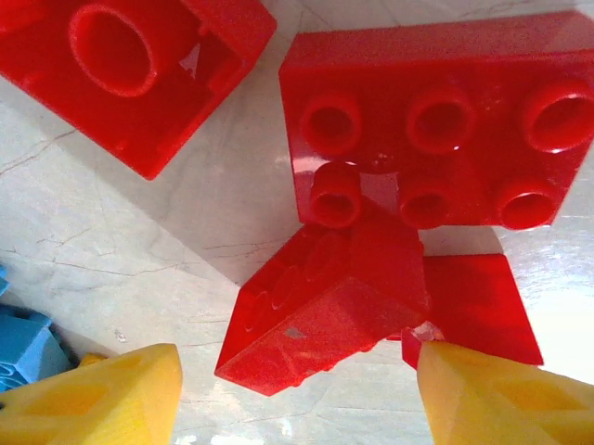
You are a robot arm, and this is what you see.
Operator: Were the photo printed and hung upside down on a wall, which of the red studded plastic brick seen at x=135, y=71 or the red lego seen at x=337, y=289 would be seen nearer the floor?
Robot: The red studded plastic brick.
Operator: If a tool sweeps the red lego seen at x=337, y=289 leftward in the camera image, does the red lego seen at x=337, y=289 get closer to the red studded plastic brick seen at x=135, y=71?
Robot: Yes.
Operator: Which sits closer to the frame's left border: the red lego seen at x=337, y=289 or the red studded plastic brick seen at x=135, y=71?
Robot: The red studded plastic brick.
